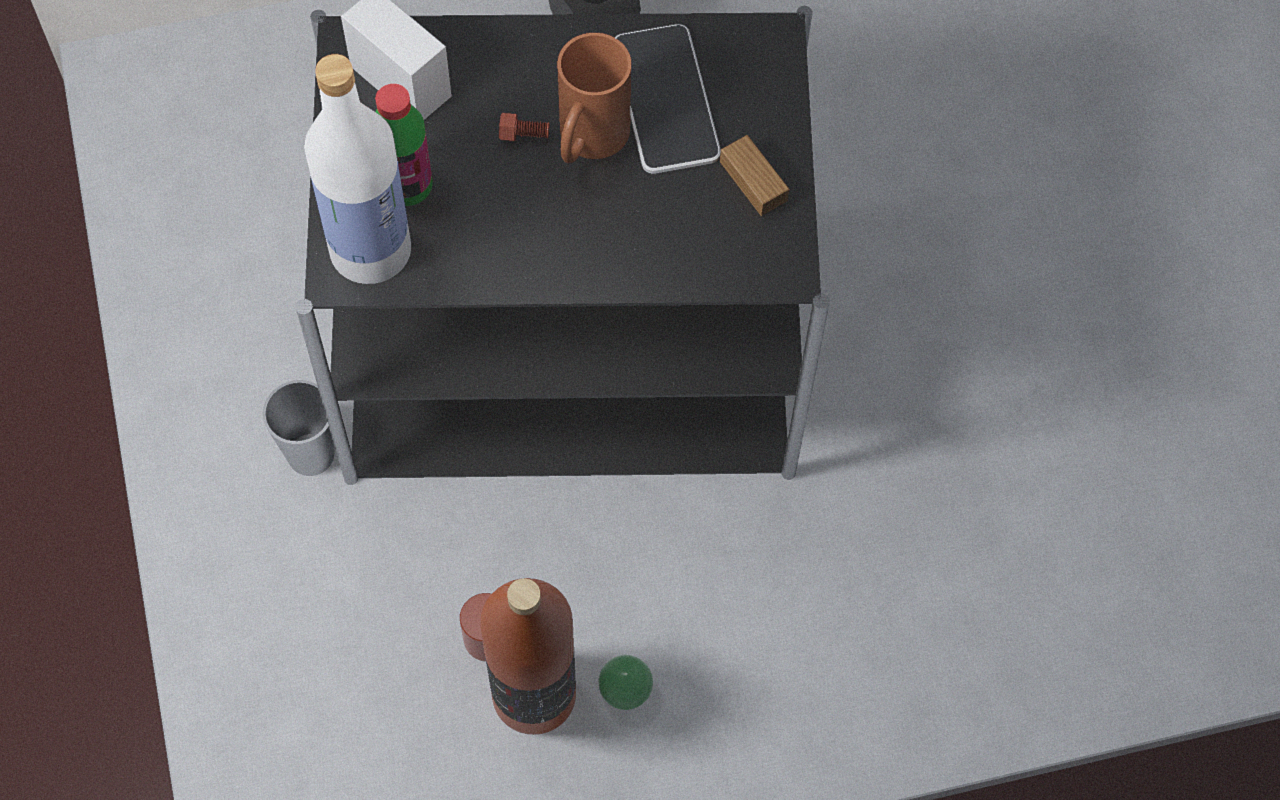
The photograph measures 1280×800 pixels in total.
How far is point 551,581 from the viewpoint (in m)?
2.38

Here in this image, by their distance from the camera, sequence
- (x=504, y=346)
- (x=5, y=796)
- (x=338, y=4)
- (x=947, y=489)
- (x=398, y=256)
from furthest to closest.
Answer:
(x=5, y=796) → (x=338, y=4) → (x=947, y=489) → (x=504, y=346) → (x=398, y=256)

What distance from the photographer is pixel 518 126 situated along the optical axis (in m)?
2.11

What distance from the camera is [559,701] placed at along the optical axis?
7.347 feet

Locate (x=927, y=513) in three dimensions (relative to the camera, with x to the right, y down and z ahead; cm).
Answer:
(31.2, 12.3, 241.9)

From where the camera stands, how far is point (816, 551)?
2399 millimetres

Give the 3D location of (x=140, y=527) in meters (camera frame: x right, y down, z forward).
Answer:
(-0.538, 0.137, 2.401)

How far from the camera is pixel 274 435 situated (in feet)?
7.62

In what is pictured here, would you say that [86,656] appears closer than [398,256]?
No

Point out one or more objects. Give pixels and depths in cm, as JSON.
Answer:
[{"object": "mug", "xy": [594, 112], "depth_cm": 204.4}, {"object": "bottle", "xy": [530, 655], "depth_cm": 209.2}]

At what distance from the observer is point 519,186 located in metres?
2.11

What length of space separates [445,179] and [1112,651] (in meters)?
0.87

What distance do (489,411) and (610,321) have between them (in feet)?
0.80

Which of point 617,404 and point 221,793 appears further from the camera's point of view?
point 617,404

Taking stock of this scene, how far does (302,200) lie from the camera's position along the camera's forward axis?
2.57 m

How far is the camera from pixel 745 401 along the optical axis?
246.6 centimetres

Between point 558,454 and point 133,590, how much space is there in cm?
93.1

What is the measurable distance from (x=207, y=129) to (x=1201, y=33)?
3.901 ft
